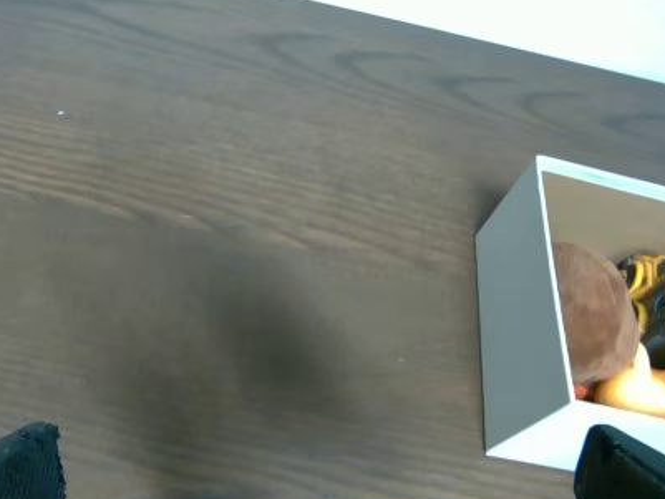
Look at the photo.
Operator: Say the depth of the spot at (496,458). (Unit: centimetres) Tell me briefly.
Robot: Roughly 36.2 centimetres from the viewpoint.
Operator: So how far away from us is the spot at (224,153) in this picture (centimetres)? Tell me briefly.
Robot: The camera is 46.1 centimetres from the spot at (224,153).
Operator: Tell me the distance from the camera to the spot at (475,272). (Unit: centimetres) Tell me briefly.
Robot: The depth is 44.9 centimetres.
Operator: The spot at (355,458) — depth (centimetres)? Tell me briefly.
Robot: That's 34.0 centimetres.
